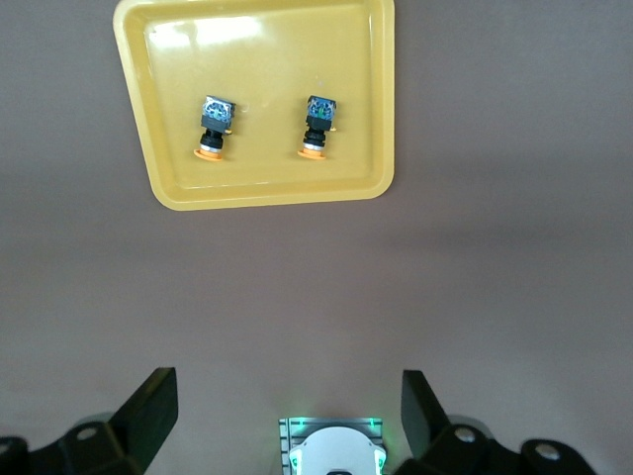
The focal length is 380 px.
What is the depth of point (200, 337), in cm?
65.9
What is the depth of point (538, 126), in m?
0.516
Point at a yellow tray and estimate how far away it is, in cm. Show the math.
Location: (262, 54)
Edge pixels: (133, 105), (393, 105)
Size in pixels = 393 - 133 = 260 px
Actual size ≈ 33.3 cm
Depth = focal length × actual size / size in pixels = 380 × 33.3 / 260 = 48.7 cm
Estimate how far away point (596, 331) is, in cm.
64.3
